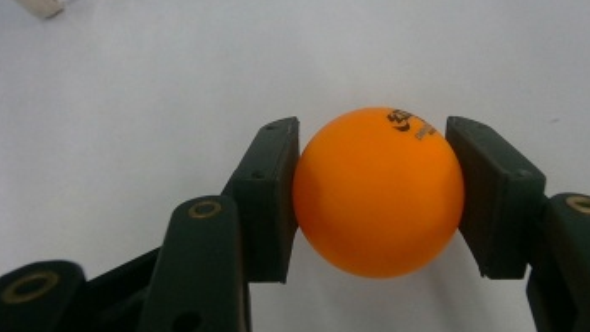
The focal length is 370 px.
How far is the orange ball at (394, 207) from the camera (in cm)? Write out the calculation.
Physical span ≈ 4.0 cm
Edge pixels: (319, 132), (438, 251)
Apparent span = √((438 − 319)² + (251 − 132)²) = 168 px
Distance from the camera = focal length × physical span / apparent span = 370 × 4.0 / 168 = 8.8 cm
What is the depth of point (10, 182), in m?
0.144
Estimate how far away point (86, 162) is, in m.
0.142
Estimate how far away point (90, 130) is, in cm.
14.4
